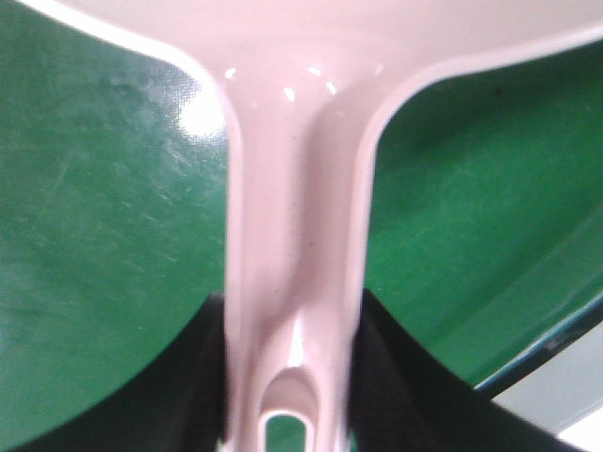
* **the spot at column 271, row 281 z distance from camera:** 0.109 m.
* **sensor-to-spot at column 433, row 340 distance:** 0.229 m.
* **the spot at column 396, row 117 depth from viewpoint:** 0.173 m.
